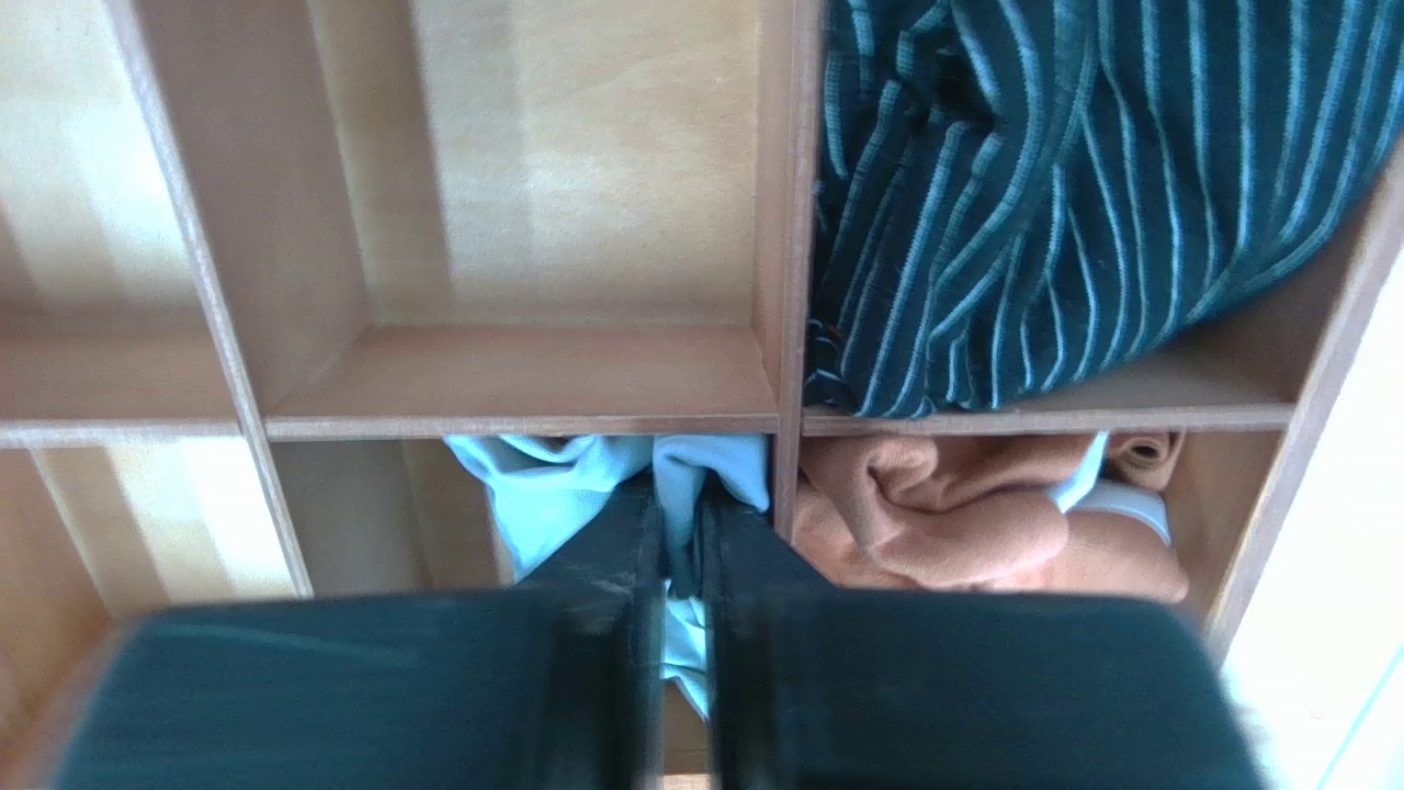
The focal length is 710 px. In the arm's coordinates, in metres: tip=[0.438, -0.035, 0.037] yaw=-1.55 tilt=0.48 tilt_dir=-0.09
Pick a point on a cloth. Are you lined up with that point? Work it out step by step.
Cloth: at (1099, 157)
Where the gripper would land: (686, 434)
Offset right in the picture ~ 0.060 m
Offset up in the picture ~ 0.065 m
Picture right, in the arm's axes = (cos(yaw), sin(yaw)) = (cos(-1.55), sin(-1.55)) = (0.021, -1.000)
Picture up, in the arm's axes = (-sin(yaw), cos(yaw)) = (1.000, 0.021)
Move = offset right * picture right + offset up * picture up = 0.060 * (0.021, -1.000) + 0.065 * (1.000, 0.021) = (0.066, -0.059) m
New position = tip + move = (0.438, -0.035) + (0.066, -0.059) = (0.504, -0.094) m
Distance to move = sqrt(0.066**2 + (-0.059)**2) = 0.089 m
Lined up (within 0.02 m)? 0.089 >= 0.02, so no
